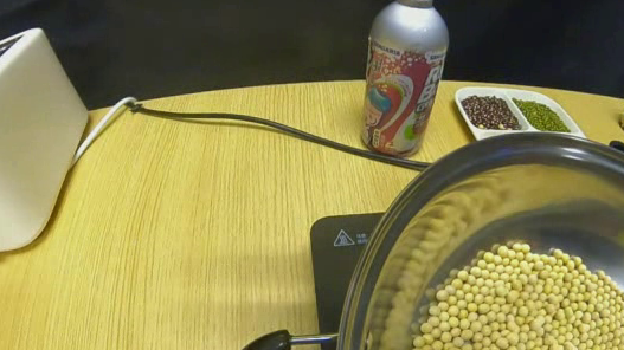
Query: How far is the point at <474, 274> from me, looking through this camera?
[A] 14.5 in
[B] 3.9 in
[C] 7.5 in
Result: [C] 7.5 in
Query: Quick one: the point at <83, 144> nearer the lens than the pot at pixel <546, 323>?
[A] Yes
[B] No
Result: [B] No
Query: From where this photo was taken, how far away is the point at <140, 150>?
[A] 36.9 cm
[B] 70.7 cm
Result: [A] 36.9 cm
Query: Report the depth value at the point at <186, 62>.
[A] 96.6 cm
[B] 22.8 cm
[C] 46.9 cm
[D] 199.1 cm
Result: [C] 46.9 cm
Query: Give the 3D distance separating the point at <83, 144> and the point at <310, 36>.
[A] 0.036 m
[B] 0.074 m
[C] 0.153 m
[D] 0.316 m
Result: [D] 0.316 m
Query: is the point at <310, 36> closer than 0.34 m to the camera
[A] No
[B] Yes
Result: [A] No
